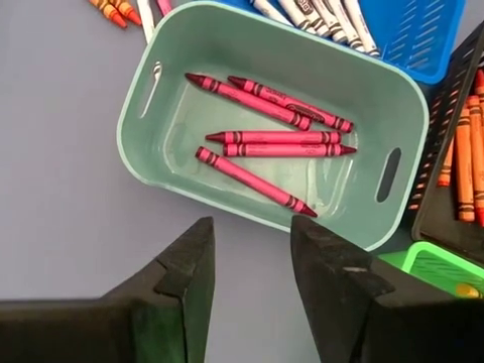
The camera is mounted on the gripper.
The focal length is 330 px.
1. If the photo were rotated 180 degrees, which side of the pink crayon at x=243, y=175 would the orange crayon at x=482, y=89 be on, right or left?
Left.
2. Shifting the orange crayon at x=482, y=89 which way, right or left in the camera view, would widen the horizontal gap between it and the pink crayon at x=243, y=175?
Right.
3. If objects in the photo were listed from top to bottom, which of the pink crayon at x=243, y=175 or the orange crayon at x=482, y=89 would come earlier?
The orange crayon.
